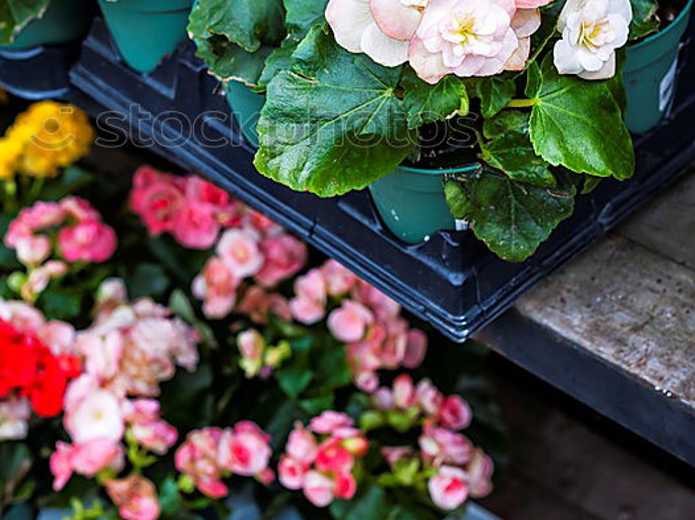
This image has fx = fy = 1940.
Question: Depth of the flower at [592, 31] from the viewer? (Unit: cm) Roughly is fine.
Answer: 107 cm

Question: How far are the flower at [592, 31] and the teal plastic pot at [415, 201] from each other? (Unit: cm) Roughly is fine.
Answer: 16 cm

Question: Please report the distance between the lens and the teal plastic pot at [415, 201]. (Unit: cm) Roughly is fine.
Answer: 116 cm

